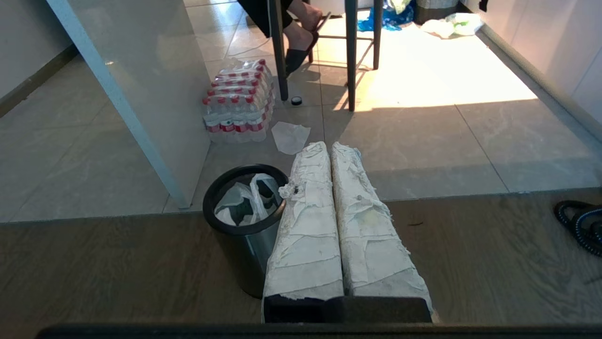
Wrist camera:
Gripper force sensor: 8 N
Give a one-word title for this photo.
Indoors
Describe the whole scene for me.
A gripper with two fingers wrapped in worn white tape reaches over an indoor floor, next to a dark bin with a plastic bag in it. Beyond it are a shrink-wrapped pack of bottles with red caps and the legs of a person sitting on a tall seat. Sunlight falls across the tiles at the back.
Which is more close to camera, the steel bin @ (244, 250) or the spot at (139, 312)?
The steel bin @ (244, 250).
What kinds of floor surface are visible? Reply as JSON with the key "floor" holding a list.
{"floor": ["grey tile", "brown wood-look"]}
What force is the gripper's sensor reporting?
The gripper's sensor is reporting a force of 8 N.
